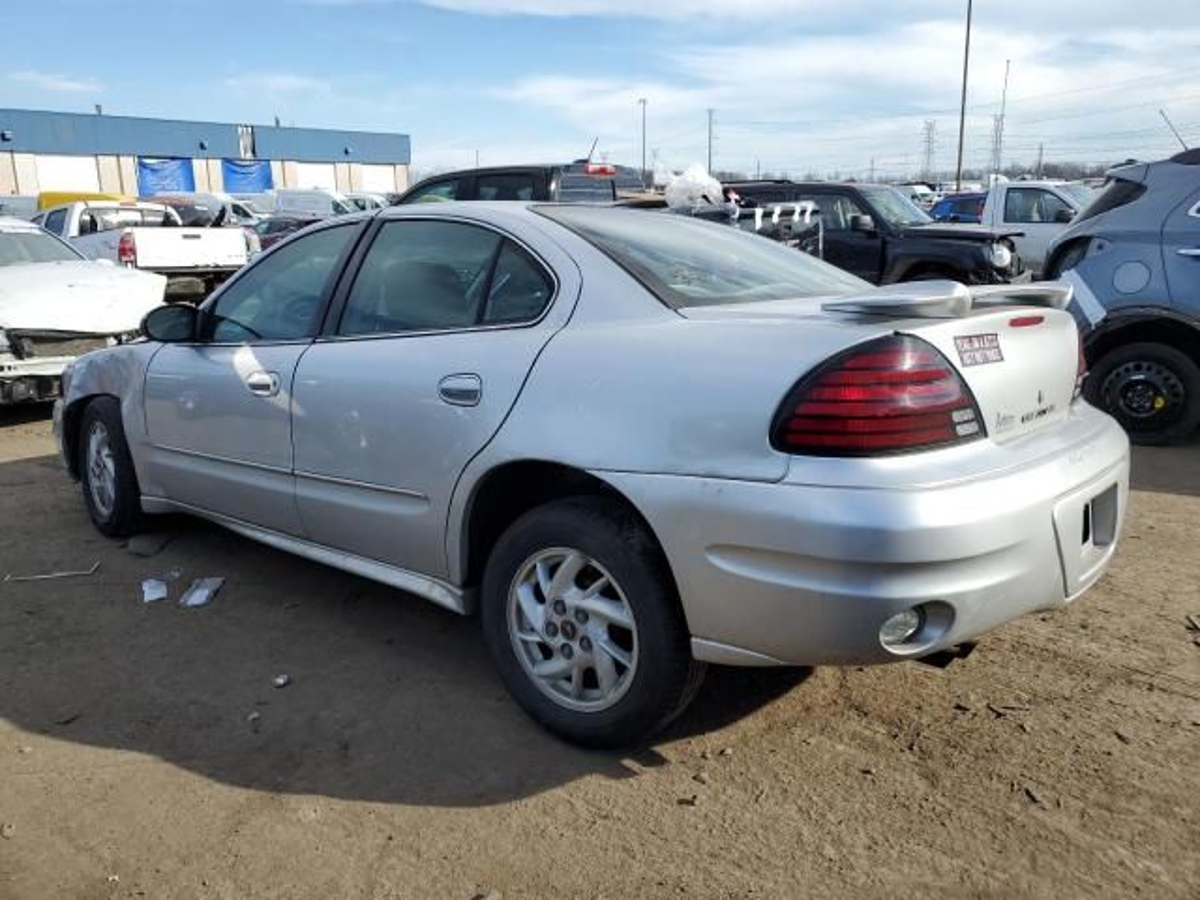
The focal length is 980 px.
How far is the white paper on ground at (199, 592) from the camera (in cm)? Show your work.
Endpoints: (180, 603), (223, 578)
Actual size ≈ 21.7 cm
Size in the image = sqrt((223 - 180)^2 + (603 - 578)^2) = 50 px
Distance from the camera = focal length * actual size / size in the image = 980 * 21.7 / 50 = 425.3 cm
